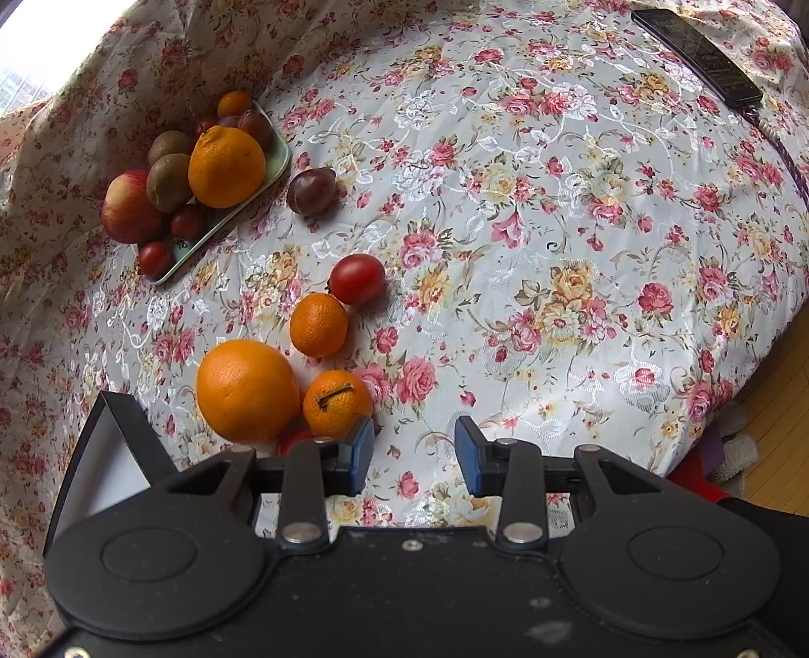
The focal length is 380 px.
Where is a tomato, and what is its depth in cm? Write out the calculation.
Position in the image: (358, 277)
Endpoints: (329, 278), (384, 278)
Size in pixels = 384 - 329 = 55 px
True size ≈ 3.5 cm
Distance = focal length * true size / size in pixels = 380 * 3.5 / 55 = 24.2 cm
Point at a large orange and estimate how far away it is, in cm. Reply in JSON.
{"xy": [248, 389], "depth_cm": 19.6}
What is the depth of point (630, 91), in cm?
24.3
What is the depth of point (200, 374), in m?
0.206
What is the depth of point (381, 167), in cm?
27.3
